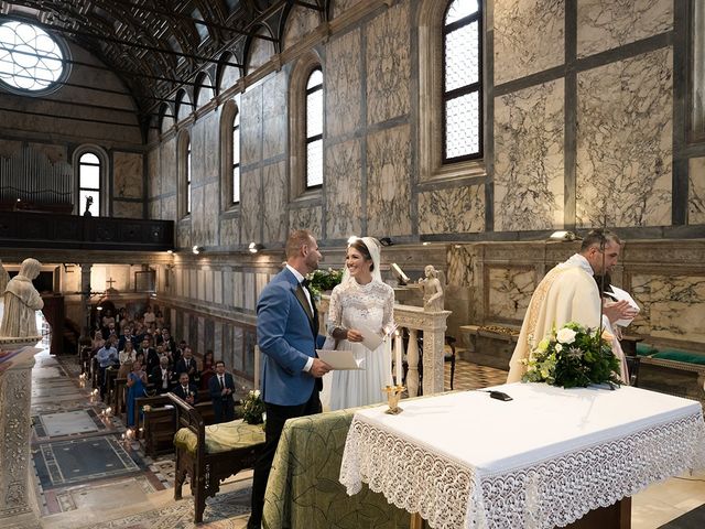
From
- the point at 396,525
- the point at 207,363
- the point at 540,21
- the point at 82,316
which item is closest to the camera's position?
the point at 396,525

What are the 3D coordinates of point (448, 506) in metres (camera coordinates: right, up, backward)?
(0.39, -0.97, -2.23)

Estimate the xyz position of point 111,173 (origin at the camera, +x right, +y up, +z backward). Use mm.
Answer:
(-10862, 4101, -24984)

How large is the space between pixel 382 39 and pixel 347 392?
886 cm

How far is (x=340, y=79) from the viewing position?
12750mm

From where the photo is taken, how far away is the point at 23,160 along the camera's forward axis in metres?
22.8

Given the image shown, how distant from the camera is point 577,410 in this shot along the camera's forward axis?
2.88m

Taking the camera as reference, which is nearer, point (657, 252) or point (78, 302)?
point (657, 252)

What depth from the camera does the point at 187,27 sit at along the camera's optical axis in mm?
18781

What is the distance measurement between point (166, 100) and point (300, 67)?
8429 mm

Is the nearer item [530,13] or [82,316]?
[530,13]

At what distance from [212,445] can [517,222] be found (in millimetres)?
5649

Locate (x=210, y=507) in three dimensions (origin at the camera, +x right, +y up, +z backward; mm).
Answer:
(-1382, -2372, -5406)

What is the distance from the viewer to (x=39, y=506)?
780 cm

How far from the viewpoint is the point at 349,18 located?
12.4 metres

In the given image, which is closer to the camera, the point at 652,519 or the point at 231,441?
the point at 652,519

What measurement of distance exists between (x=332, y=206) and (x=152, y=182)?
1511 cm

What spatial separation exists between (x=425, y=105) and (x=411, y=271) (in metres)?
3.15

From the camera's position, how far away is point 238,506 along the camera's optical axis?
5461 millimetres

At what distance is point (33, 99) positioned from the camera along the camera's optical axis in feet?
75.1

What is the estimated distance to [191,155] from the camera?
21562mm

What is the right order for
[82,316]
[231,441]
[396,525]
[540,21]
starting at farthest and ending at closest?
[82,316] → [540,21] → [231,441] → [396,525]

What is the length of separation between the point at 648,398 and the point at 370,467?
1677 mm
